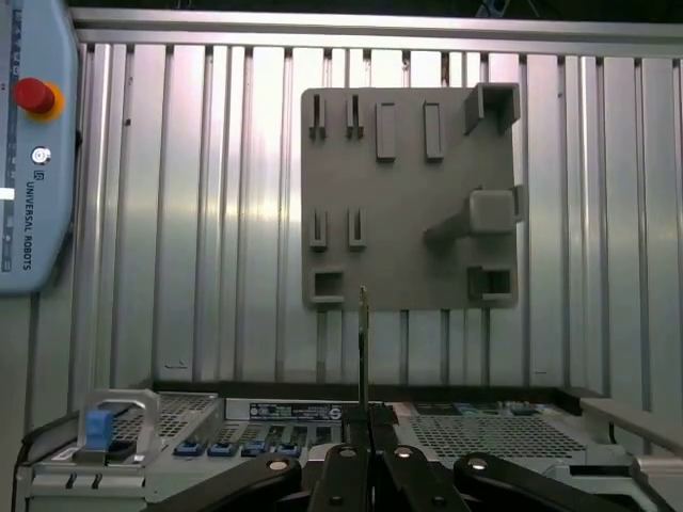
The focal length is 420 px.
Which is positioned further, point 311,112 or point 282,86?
point 282,86

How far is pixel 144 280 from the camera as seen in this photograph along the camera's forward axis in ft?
1.34

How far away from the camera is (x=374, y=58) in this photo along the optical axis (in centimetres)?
42.4

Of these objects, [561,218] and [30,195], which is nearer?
[30,195]

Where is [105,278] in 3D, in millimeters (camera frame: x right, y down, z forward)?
(-227, 16, 407)

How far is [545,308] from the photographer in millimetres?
411

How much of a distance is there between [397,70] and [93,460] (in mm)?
409

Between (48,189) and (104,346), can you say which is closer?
(48,189)

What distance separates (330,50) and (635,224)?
35.4 cm

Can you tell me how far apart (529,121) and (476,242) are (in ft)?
0.46

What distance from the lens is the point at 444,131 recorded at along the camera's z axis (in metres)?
0.40

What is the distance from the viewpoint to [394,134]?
1.330 feet

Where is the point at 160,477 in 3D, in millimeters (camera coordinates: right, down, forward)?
(-99, 119, 232)

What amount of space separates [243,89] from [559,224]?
34.3 centimetres

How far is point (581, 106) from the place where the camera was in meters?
0.43

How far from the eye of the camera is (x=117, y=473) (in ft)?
0.77

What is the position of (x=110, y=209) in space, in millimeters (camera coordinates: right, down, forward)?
(-224, -52, 411)

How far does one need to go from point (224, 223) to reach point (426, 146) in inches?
8.21

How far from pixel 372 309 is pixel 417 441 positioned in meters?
0.14

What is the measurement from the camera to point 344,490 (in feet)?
0.31

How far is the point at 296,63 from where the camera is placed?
0.42 meters
